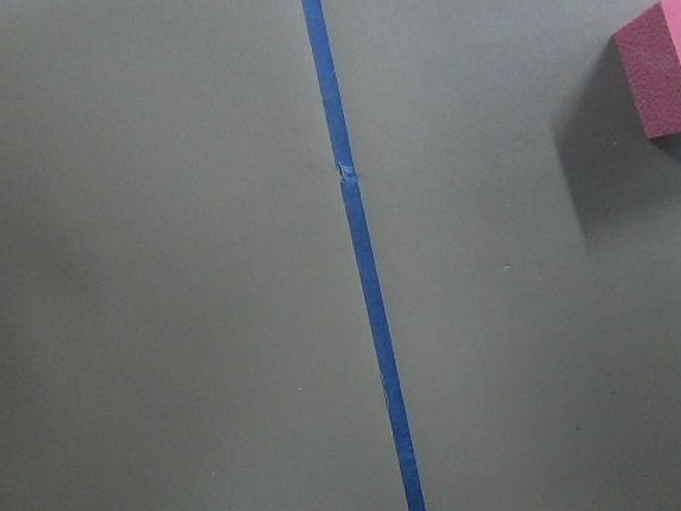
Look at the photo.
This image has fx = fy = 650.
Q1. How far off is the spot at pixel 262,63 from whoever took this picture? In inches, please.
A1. 14 inches

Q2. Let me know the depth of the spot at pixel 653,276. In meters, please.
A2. 0.35 meters

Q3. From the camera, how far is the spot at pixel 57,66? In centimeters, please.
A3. 36 centimeters

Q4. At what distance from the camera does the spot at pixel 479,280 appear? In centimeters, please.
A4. 36 centimeters

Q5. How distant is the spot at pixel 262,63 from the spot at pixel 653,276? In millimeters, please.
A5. 245 millimeters

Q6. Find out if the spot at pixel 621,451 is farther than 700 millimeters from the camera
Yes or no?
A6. no

